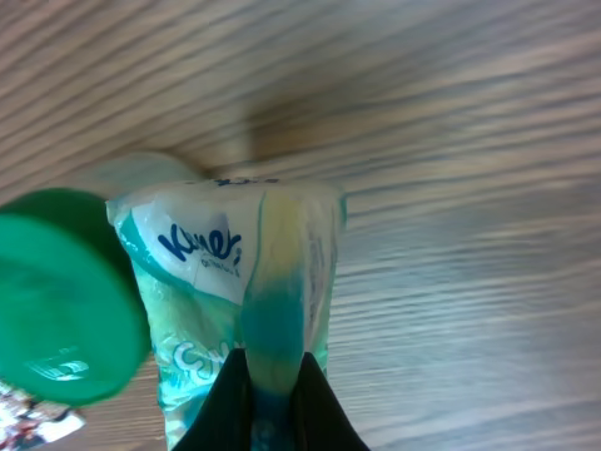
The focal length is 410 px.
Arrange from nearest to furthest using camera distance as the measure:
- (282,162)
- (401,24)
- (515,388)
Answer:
(401,24) < (282,162) < (515,388)

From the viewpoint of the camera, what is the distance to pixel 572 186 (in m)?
0.163

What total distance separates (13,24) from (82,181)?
0.071m

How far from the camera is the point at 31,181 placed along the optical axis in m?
0.194

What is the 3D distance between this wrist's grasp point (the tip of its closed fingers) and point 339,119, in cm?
10.6

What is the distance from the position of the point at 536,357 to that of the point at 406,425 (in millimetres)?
75

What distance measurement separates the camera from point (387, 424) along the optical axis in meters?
0.222

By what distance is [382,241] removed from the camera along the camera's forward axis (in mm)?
182

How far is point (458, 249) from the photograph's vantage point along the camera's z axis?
17.9cm

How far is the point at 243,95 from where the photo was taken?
0.166m

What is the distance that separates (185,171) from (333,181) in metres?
0.066

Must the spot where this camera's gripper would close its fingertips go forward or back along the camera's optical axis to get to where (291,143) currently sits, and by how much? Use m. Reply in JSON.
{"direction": "forward", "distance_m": 0.076}

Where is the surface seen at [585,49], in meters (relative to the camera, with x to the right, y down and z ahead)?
(0.100, -0.062, 0.145)

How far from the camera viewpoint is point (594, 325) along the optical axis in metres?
0.184

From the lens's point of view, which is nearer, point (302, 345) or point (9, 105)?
point (302, 345)

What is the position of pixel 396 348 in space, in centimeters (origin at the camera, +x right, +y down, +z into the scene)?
(4.7, 6.1, 20.3)

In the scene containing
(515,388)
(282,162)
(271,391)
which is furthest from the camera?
(515,388)

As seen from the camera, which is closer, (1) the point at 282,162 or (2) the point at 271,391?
(2) the point at 271,391

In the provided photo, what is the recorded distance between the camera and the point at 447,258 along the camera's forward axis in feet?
0.594

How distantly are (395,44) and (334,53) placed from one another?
0.88 inches

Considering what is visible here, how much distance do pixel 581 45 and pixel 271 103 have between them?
11.3 cm

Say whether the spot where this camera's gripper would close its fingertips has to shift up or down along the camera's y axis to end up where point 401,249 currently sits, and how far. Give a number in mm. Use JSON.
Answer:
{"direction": "up", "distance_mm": 24}

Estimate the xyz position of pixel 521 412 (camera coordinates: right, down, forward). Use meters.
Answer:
(0.111, 0.094, 0.207)

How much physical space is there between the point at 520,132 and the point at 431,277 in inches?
2.76

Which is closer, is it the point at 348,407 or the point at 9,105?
the point at 9,105

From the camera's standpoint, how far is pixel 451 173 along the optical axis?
167 mm

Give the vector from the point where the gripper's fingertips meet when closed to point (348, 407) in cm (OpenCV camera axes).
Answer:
(3.0, 6.5, 12.6)
